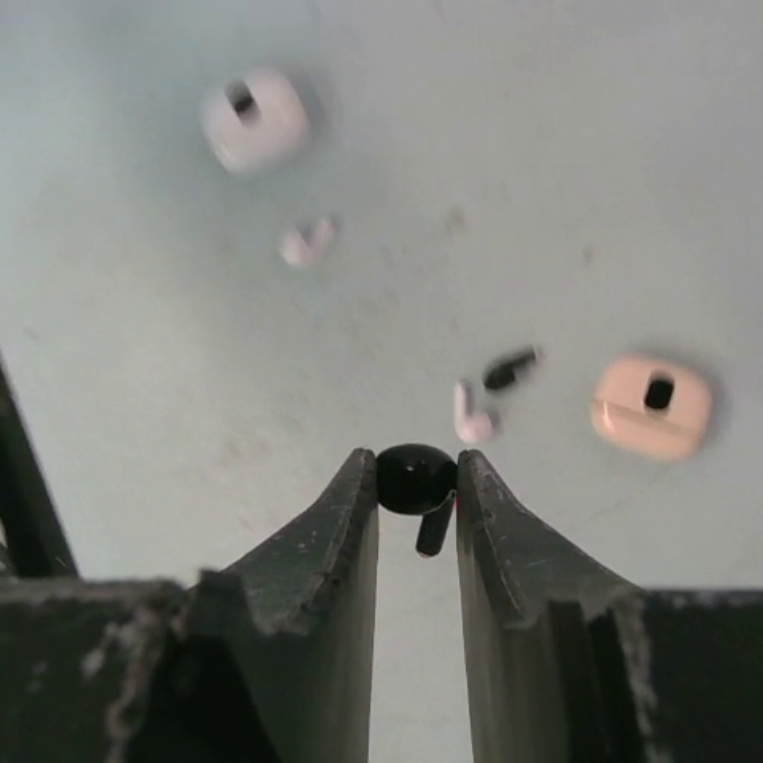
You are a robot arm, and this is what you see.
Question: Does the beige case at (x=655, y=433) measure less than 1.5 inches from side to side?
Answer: No

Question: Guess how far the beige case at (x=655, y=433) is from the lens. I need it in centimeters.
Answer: Around 31.8 centimeters.

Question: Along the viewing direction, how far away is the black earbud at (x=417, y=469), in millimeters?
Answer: Its depth is about 132 millimeters.

